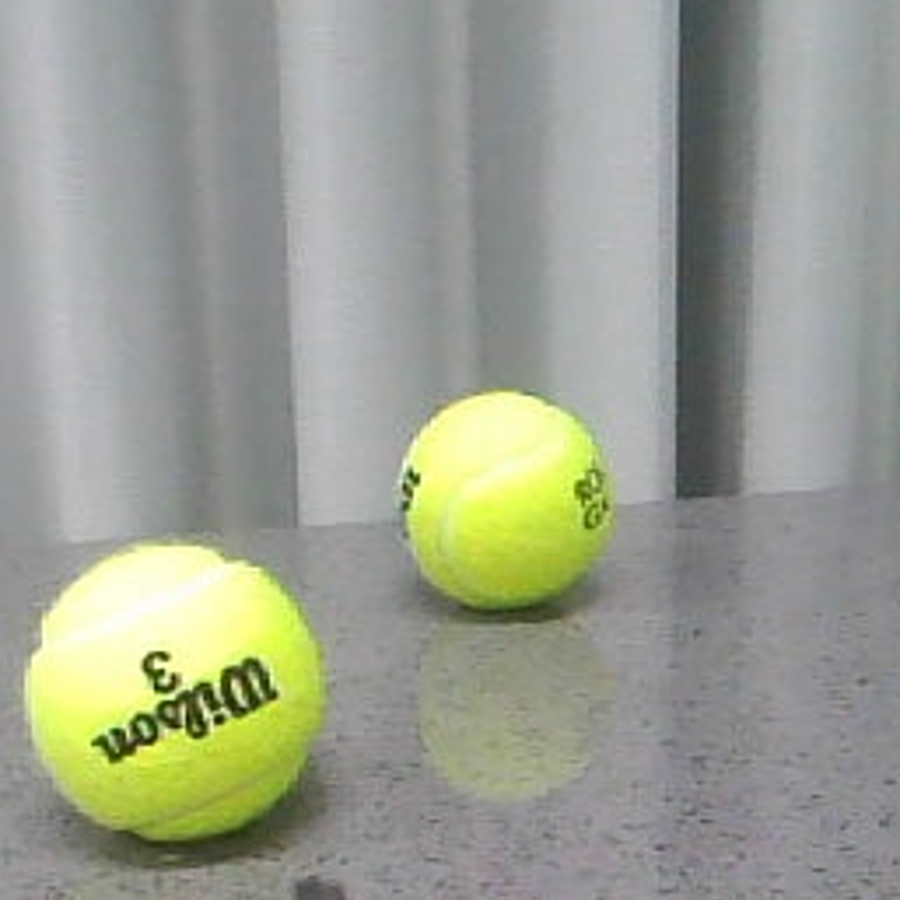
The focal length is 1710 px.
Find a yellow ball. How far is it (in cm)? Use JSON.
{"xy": [176, 681], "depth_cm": 36.9}
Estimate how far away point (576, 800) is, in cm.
40.8
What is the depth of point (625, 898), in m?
0.359
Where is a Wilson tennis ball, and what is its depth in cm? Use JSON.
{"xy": [502, 488], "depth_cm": 52.0}
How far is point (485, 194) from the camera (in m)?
0.668
